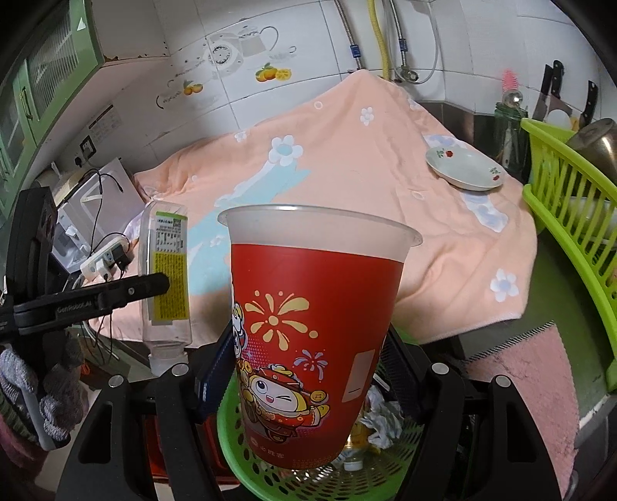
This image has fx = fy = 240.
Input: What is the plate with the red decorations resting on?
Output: The plate is on the peach cloth with white flowers.
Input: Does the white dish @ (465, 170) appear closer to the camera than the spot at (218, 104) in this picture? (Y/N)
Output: Y
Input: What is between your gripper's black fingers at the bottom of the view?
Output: A red cup with a cartoon figure
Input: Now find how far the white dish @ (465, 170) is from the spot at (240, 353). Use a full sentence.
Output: The real-world distance between the spot at (240, 353) and the white dish @ (465, 170) is approximately 0.556 metres.
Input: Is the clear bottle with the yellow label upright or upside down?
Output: Upside down
